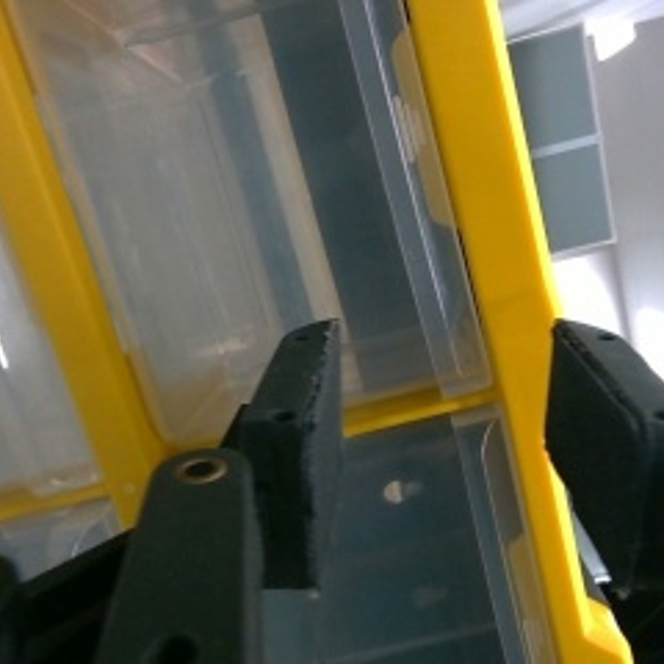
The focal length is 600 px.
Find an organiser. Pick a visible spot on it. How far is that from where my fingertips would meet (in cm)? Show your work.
Where the fingertips would meet: at (444, 366), depth ~ 11.2 cm
Organiser: at (233, 112), depth ~ 13.0 cm
Ahead = object depth - fingertip depth = 13.0 - 11.2 = 1.8 cm
Right of the fingertips ~ -4.4 cm
Down from the fingertips ~ -5.4 cm
Total distance = sqrt(ahead**2 + right**2 + down**2) = sqrt(1.8**2 + (-4.4)**2 + (-5.4)**2) = 7.2 cm
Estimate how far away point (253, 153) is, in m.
0.132
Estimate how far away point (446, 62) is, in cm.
12.1
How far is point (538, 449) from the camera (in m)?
0.133
